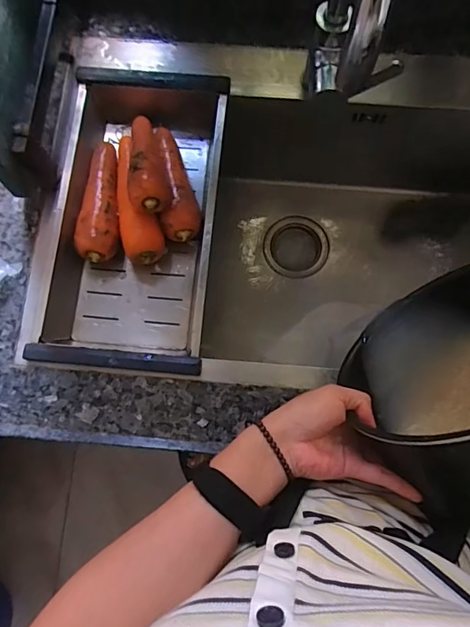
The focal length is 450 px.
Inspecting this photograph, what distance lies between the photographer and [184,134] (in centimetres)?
62.6

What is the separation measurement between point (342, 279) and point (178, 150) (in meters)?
0.326

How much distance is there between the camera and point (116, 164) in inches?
23.53

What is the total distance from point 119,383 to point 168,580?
0.780 ft

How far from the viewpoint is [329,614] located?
0.671ft

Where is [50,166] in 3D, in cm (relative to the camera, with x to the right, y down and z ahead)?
(-22.7, -18.1, 55.0)

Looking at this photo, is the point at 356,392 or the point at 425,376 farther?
the point at 425,376

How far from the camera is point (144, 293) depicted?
58.6 cm

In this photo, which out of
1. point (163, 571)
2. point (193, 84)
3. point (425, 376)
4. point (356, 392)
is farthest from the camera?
point (193, 84)

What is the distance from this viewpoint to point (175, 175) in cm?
57.4

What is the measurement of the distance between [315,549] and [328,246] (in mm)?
555

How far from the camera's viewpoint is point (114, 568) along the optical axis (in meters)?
0.314

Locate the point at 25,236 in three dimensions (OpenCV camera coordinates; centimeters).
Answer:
(-25.3, -9.4, 54.0)

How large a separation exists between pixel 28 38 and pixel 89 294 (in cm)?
29.3

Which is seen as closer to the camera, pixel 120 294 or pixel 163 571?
pixel 163 571

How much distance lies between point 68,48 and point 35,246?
0.269m

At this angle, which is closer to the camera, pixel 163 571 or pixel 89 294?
pixel 163 571

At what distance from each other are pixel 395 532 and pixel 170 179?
1.482 feet

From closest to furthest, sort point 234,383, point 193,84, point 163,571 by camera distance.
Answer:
point 163,571, point 234,383, point 193,84

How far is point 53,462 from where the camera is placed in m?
1.262

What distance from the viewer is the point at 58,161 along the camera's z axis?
1.820ft

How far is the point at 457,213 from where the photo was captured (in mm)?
702

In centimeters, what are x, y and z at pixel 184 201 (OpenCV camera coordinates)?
(-6.4, -14.0, 55.9)
